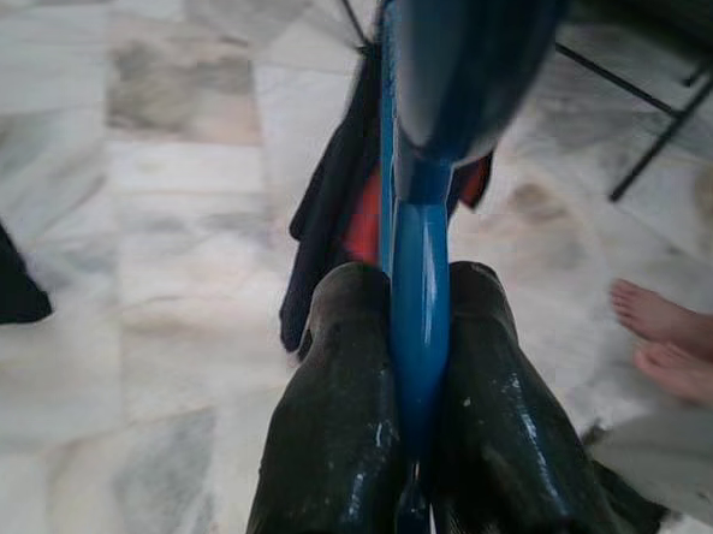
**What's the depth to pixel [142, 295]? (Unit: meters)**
0.827 meters

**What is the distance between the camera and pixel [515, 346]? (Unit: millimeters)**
70 millimeters

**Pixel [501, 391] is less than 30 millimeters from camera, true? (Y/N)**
N

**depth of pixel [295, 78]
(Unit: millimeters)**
1046 millimeters

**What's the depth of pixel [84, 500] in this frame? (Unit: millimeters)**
692 millimeters

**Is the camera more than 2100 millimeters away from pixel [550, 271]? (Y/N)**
N

